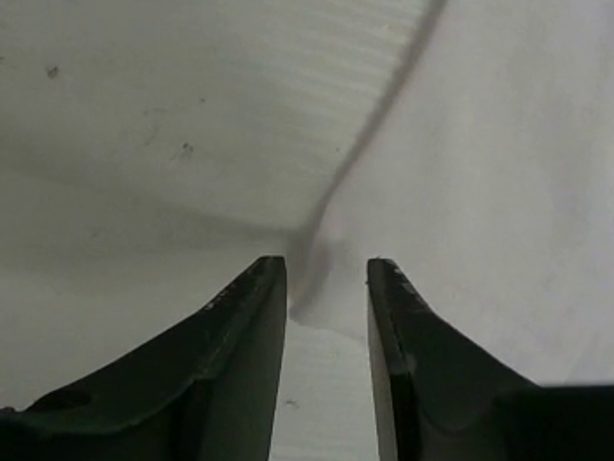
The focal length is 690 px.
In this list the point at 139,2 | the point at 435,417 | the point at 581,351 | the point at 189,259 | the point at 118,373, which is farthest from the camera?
the point at 581,351

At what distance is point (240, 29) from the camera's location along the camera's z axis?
14.4 cm

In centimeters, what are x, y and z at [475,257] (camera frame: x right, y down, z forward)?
(4.3, 0.7, 17.4)

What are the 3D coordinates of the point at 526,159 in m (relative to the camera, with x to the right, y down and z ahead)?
(0.054, -0.017, 0.164)

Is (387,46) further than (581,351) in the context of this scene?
No

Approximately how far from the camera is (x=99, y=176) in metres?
0.154

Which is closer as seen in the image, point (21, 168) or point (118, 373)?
point (118, 373)

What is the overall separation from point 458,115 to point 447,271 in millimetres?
41

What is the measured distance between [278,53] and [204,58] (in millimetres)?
16

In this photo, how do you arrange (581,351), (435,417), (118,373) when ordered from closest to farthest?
(435,417), (118,373), (581,351)

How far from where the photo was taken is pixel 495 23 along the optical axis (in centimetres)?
14.9

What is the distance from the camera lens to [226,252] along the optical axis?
0.542 ft

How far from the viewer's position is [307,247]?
0.167 meters

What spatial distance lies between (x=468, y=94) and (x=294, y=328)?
72 mm

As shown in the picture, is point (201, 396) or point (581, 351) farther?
point (581, 351)

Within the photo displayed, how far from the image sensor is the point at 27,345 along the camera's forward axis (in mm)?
169

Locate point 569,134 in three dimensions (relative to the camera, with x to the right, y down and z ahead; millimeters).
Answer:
(64, -23, 162)

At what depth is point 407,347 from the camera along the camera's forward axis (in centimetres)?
9.3

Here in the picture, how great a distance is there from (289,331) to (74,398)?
0.101 m

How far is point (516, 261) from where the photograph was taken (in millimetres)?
175

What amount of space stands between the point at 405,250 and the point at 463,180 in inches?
0.89

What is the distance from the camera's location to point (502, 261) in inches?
6.89
